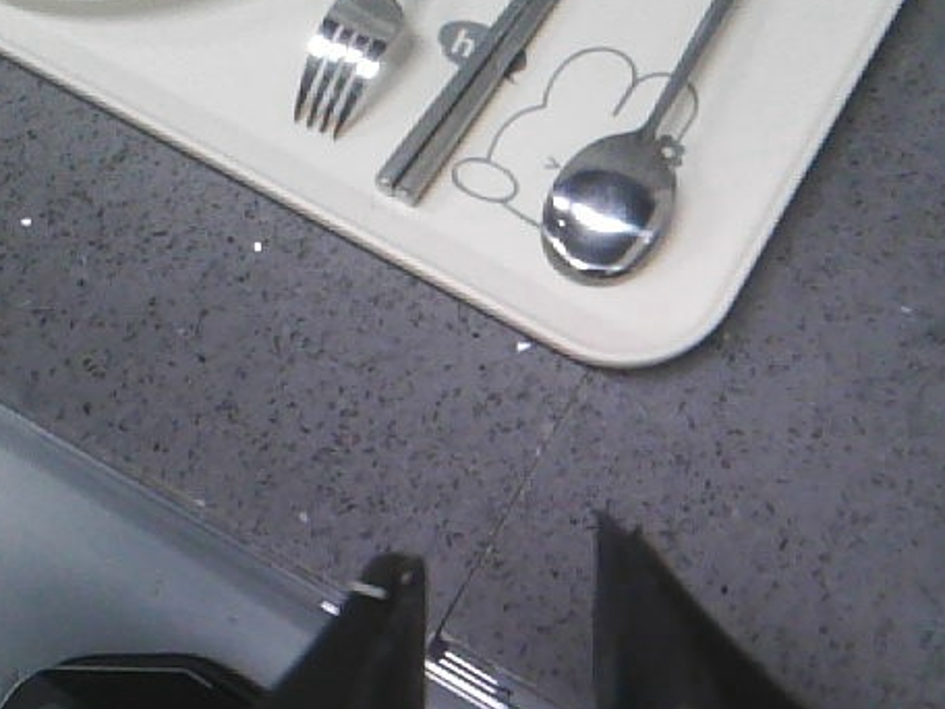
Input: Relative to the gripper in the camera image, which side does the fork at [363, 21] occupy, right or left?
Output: left
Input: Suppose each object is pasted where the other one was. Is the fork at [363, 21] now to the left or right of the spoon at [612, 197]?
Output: right
